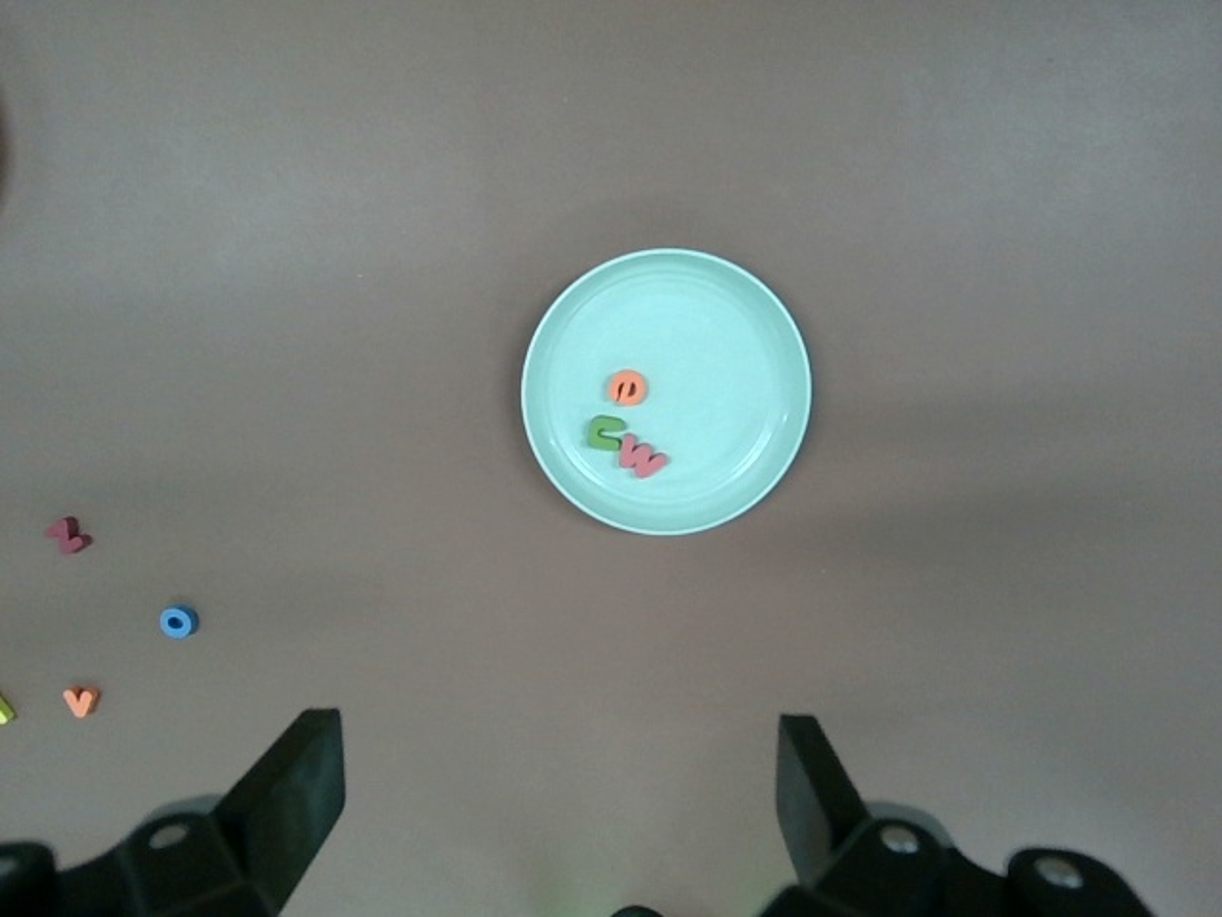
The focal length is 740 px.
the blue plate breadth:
198 millimetres
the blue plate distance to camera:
514 millimetres
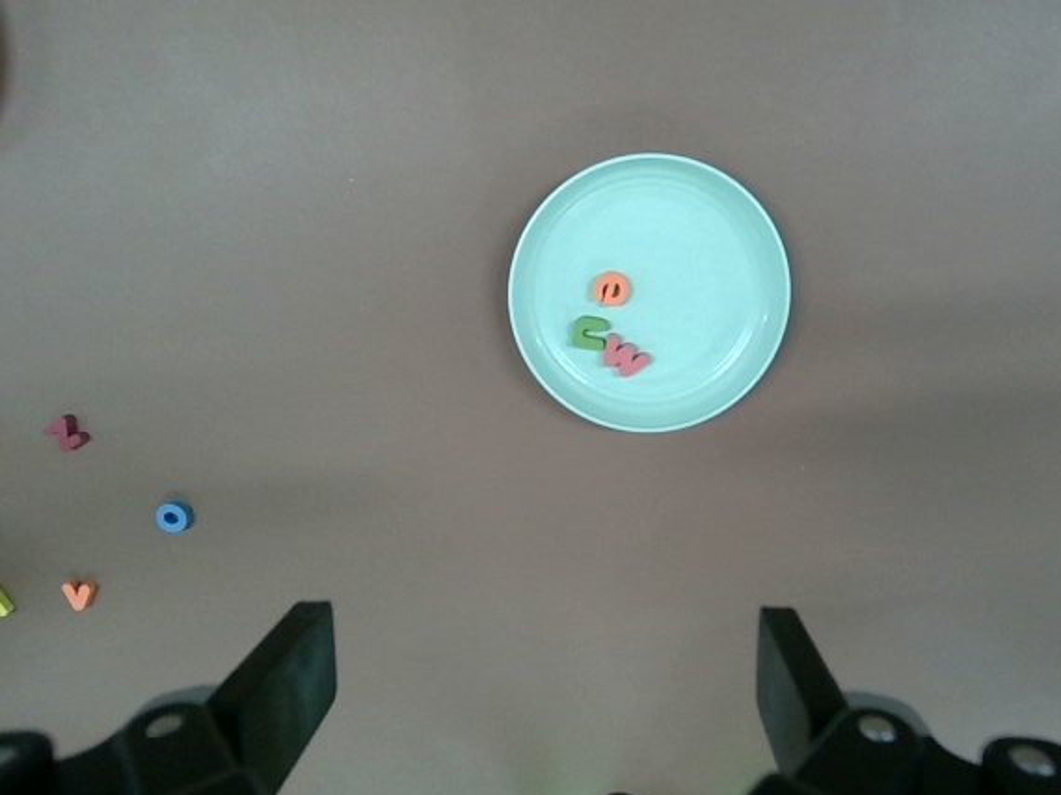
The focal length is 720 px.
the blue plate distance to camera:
515 millimetres
